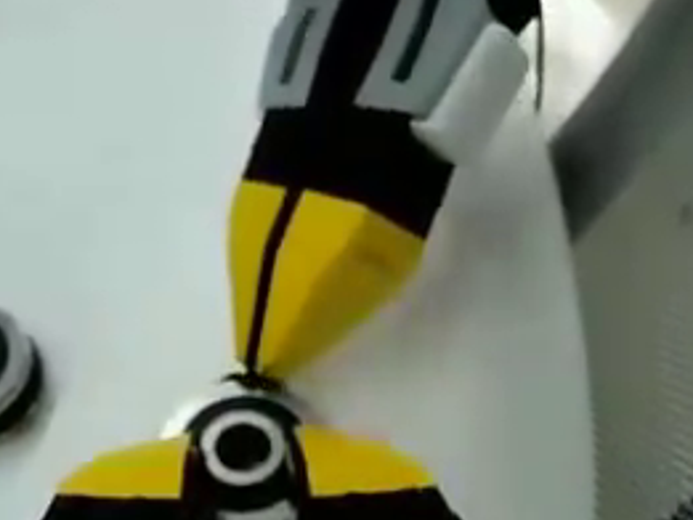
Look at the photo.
Q1. For this image, determine the depth of pixel (479, 229). Use centimetres. Just the number.
A1. 20.9

Q2. For this image, determine the depth of pixel (35, 388). Use centimetres. Just the number.
A2. 14.1

Q3. For this image, determine the depth of pixel (458, 492). Use centimetres. Just the number.
A3. 14.2

